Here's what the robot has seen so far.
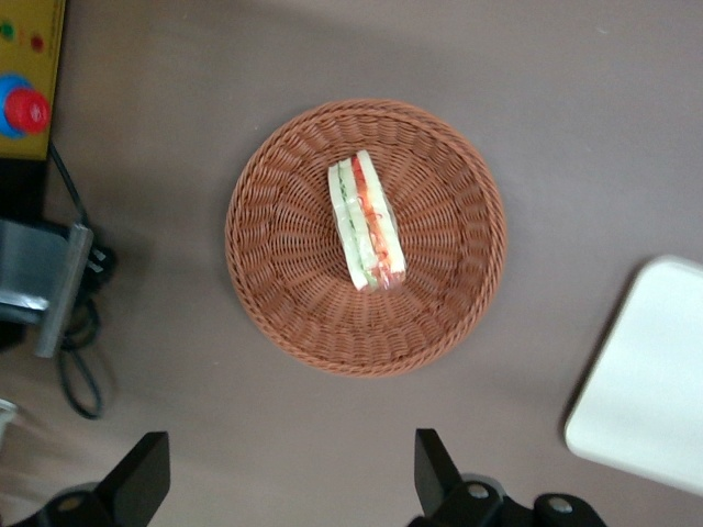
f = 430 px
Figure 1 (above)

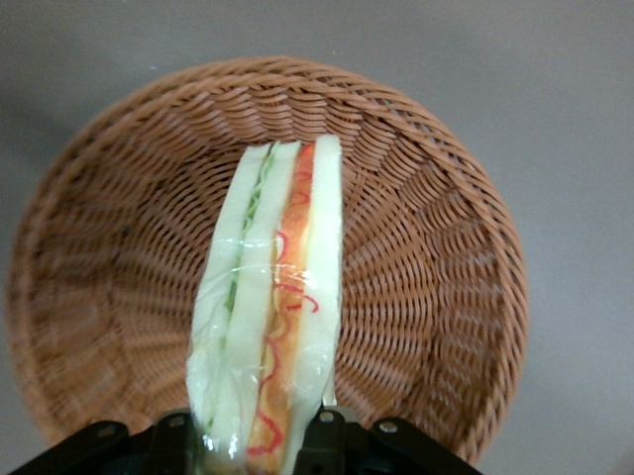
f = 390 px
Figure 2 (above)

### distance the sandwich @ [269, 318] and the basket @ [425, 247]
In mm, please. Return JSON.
{"result_mm": 148}

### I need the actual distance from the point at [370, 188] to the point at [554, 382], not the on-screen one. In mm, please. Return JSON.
{"result_mm": 208}

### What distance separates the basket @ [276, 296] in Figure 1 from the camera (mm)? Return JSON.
{"result_mm": 491}

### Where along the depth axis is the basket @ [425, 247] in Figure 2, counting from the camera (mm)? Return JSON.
{"result_mm": 253}

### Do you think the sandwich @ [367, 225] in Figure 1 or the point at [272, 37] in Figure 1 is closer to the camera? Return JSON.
{"result": "sandwich @ [367, 225] in Figure 1"}

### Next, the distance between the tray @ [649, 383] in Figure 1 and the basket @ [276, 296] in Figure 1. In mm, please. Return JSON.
{"result_mm": 473}

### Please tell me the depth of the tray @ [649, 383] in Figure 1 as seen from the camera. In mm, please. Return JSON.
{"result_mm": 528}

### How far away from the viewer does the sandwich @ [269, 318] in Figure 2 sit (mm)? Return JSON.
{"result_mm": 136}

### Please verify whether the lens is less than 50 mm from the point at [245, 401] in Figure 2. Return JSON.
{"result": false}

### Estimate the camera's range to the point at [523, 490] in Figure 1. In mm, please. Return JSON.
{"result_mm": 563}

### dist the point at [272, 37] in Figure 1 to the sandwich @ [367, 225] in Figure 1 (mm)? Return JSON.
{"result_mm": 246}

